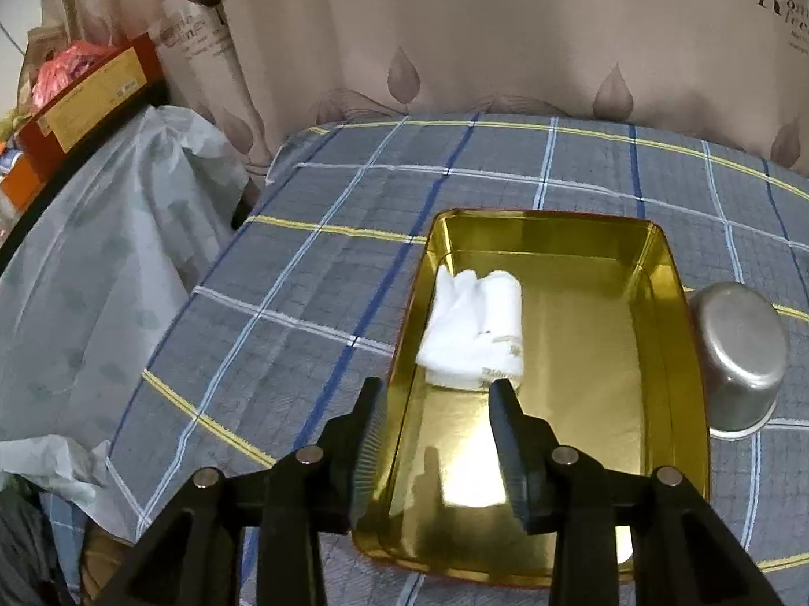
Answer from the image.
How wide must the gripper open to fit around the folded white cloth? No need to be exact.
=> 6 centimeters
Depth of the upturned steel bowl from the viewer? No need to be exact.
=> 16 centimeters
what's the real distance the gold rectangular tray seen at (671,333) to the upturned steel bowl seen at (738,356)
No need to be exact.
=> 5 centimeters
